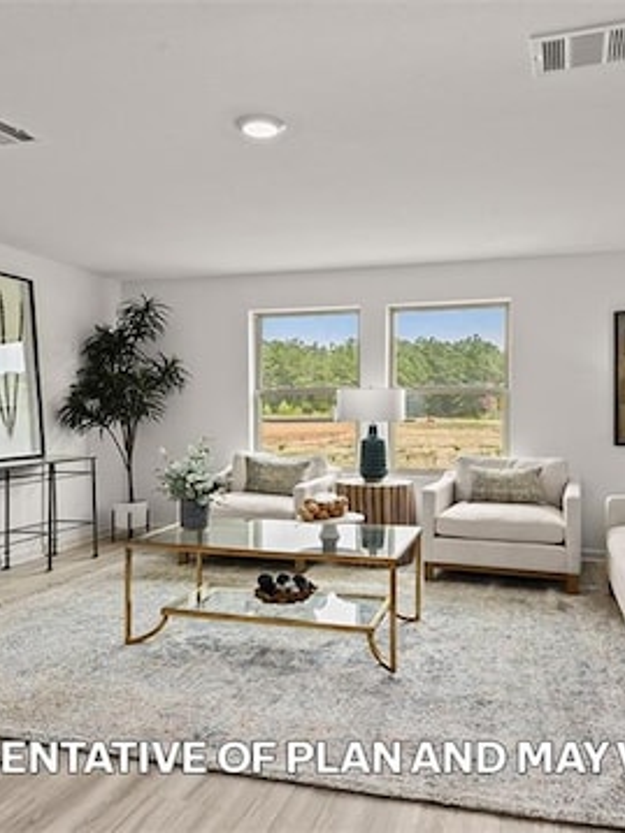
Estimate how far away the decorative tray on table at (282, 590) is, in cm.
335.5
